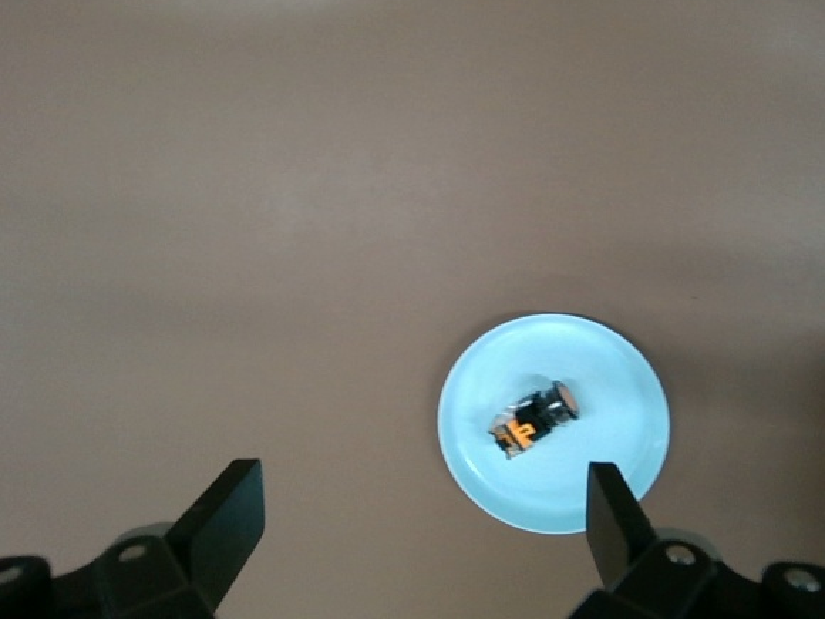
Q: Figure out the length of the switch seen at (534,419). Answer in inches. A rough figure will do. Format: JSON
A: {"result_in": 3}
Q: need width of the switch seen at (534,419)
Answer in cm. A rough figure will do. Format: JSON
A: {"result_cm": 3}
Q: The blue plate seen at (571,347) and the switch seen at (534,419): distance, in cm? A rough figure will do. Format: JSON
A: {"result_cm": 7}
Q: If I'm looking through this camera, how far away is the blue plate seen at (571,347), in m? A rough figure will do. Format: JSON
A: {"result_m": 0.45}
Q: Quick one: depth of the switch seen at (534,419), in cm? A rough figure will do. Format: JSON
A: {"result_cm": 43}
